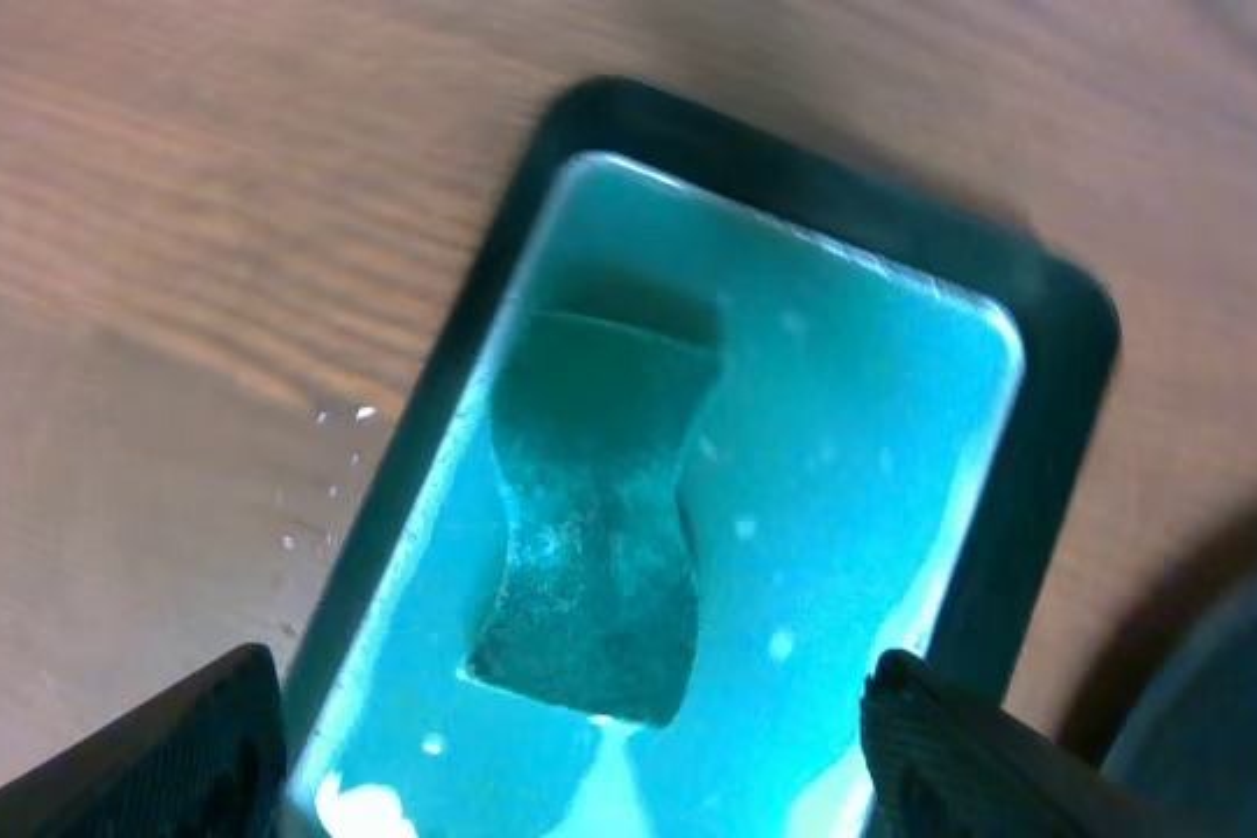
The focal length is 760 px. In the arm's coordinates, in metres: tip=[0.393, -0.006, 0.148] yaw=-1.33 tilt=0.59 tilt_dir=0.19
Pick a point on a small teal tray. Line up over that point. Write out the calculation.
Small teal tray: at (941, 371)
Spot straight below the gripper: (555, 592)
Offset right in the image ≈ 0.131 m
Offset up in the image ≈ 0.073 m
Image right, in the arm's axes = (cos(yaw), sin(yaw)) = (cos(-1.33), sin(-1.33)) = (0.238, -0.971)
Image up, in the arm's axes = (-sin(yaw), cos(yaw)) = (0.971, 0.238)
Move = offset right × image right + offset up × image up = 0.131 × (0.238, -0.971) + 0.073 × (0.971, 0.238) = (0.102, -0.110) m
New position = tip + move = (0.393, -0.006) + (0.102, -0.110) = (0.495, -0.116) m
Length of the move = √(0.102² + (-0.110)²) = 0.150 m
Lined up already (within 0.02 m)? 0.150 ≥ 0.02, so no
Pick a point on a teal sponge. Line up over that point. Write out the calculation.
Teal sponge: at (597, 548)
Spot straight below the gripper: (555, 592)
Offset right in the image ≈ 0.012 m
Offset up in the image ≈ 0.012 m
Image right, in the arm's axes = (cos(yaw), sin(yaw)) = (cos(-1.33), sin(-1.33)) = (0.238, -0.971)
Image up, in the arm's axes = (-sin(yaw), cos(yaw)) = (0.971, 0.238)
Move = offset right × image right + offset up × image up = 0.012 × (0.238, -0.971) + 0.012 × (0.971, 0.238) = (0.015, -0.009) m
New position = tip + move = (0.393, -0.006) + (0.015, -0.009) = (0.408, -0.015) m
Length of the move = √(0.015² + (-0.009)²) = 0.017 m
Lined up already (within 0.02 m)? 0.017 < 0.02, so yes
